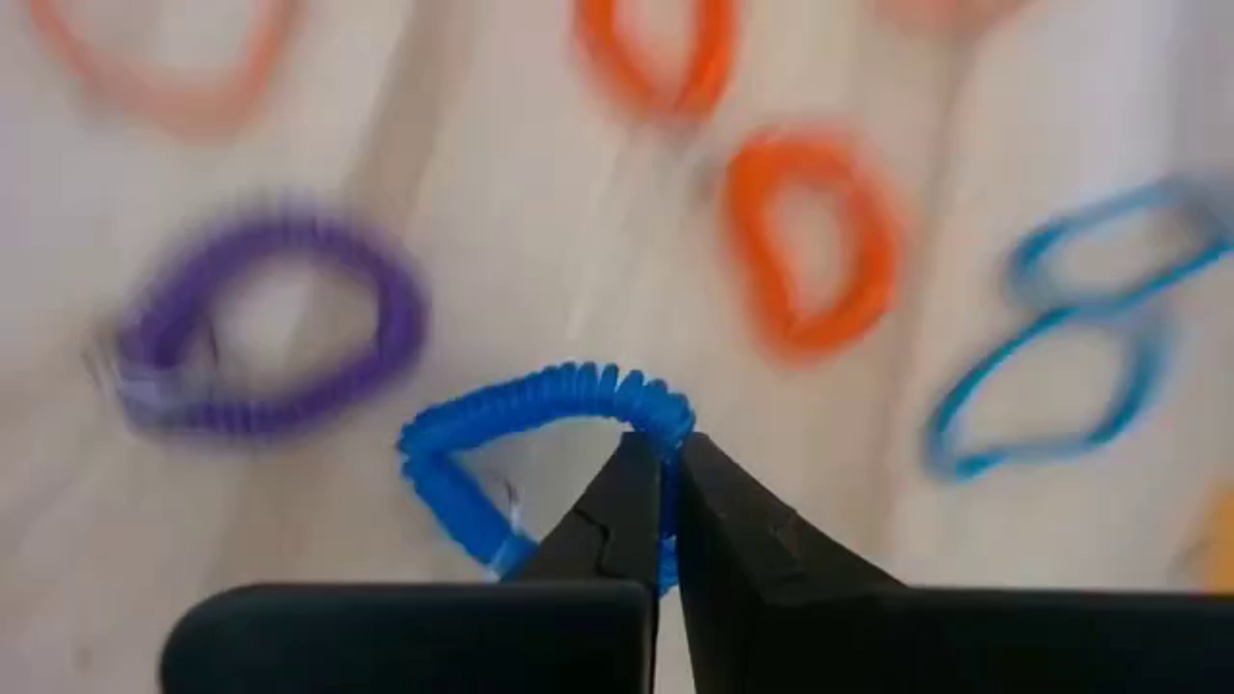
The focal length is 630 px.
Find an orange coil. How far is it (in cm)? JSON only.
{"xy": [785, 157], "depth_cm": 15.4}
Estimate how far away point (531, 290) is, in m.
0.138
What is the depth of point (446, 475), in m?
0.124
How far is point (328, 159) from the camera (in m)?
0.132
